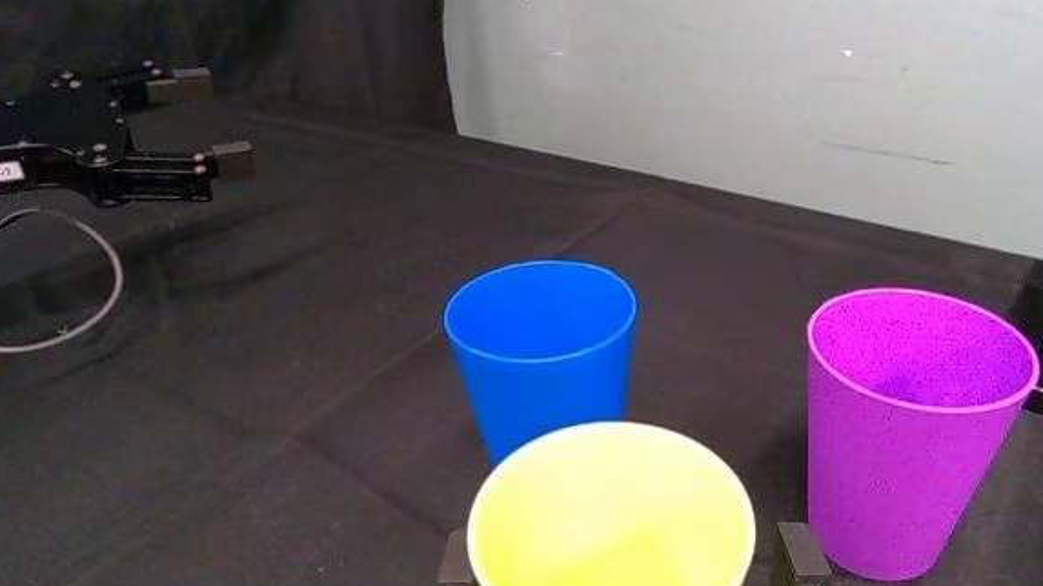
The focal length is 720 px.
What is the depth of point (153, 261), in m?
0.463
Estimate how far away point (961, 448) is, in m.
0.194
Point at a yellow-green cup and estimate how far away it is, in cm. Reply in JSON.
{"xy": [610, 532], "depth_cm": 19.5}
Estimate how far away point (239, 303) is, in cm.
41.2
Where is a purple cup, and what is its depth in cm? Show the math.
Pixel: (923, 381)
Edge pixels: (923, 292), (923, 572)
Apparent size = 572 − 292 = 280 px
Real size ≈ 9.2 cm
Depth = focal length × real size / apparent size = 720 × 9.2 / 280 = 23.7 cm
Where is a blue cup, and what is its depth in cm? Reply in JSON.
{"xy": [537, 328], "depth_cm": 27.6}
